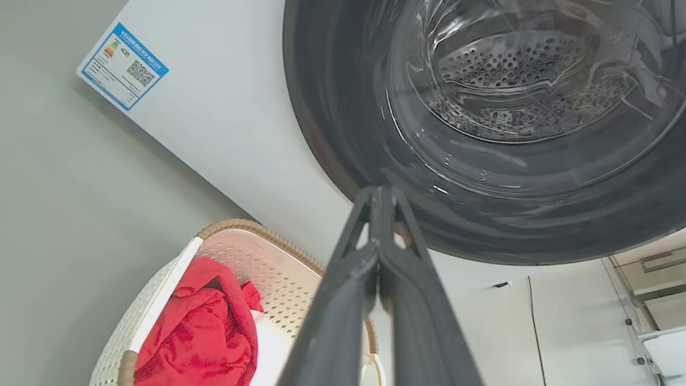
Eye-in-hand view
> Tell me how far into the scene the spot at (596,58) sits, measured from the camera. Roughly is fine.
37 centimetres
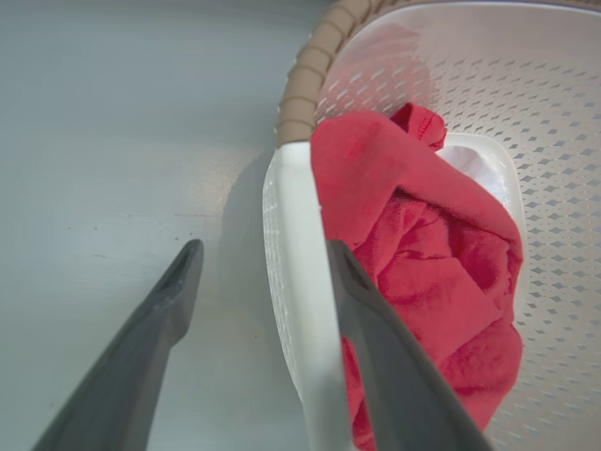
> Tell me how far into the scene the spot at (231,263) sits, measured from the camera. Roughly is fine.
22 centimetres
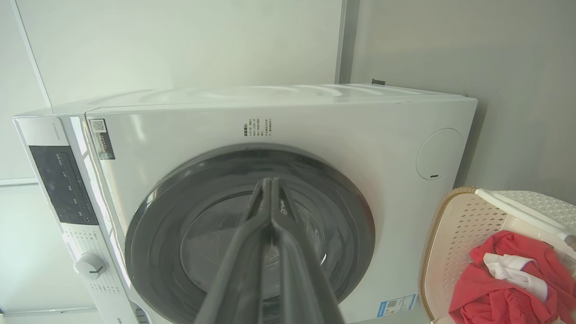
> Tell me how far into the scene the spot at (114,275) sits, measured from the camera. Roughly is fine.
49 centimetres
